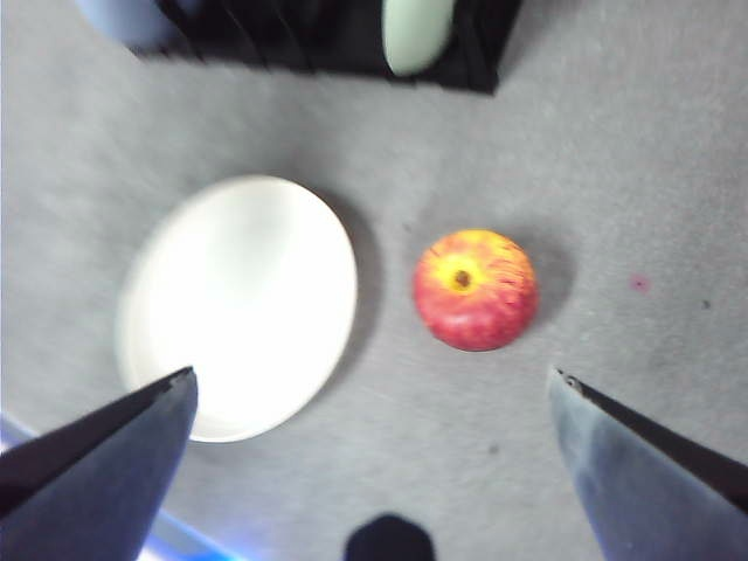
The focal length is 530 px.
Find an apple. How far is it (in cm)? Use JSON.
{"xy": [473, 279], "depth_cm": 29.3}
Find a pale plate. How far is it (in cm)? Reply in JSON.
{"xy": [240, 291], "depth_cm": 42.4}
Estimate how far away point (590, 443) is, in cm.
10.6
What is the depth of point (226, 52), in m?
0.49
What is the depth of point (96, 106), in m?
0.56
